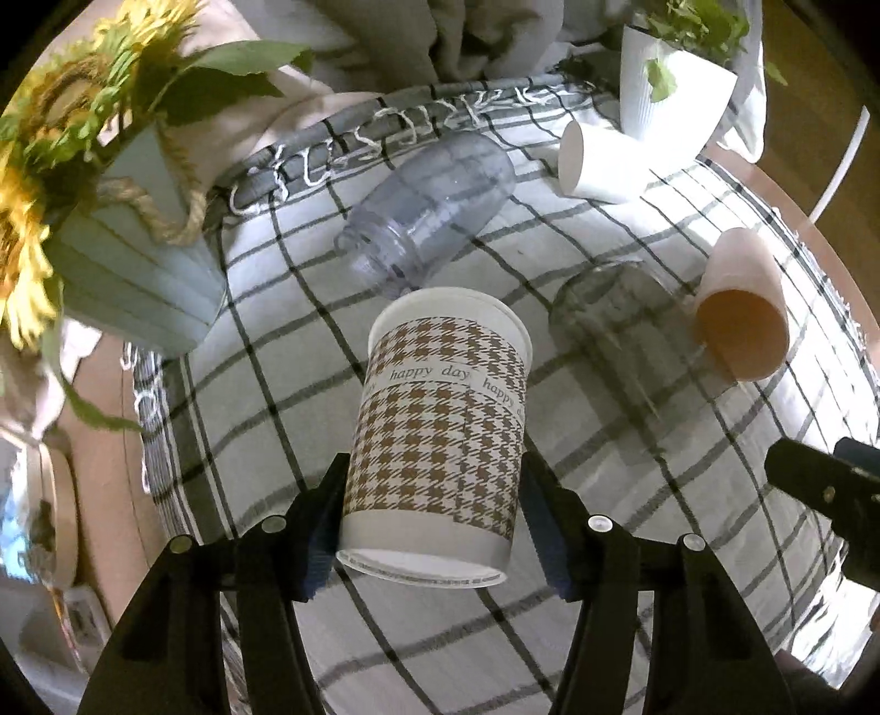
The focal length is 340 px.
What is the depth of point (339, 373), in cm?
19.9
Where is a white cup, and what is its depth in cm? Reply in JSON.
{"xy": [600, 160], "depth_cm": 19.5}
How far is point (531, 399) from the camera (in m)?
0.18
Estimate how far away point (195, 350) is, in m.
0.22
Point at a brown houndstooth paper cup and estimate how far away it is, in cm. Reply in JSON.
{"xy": [440, 435], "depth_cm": 9.1}
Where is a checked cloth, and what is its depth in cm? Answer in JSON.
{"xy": [275, 385], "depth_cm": 20.1}
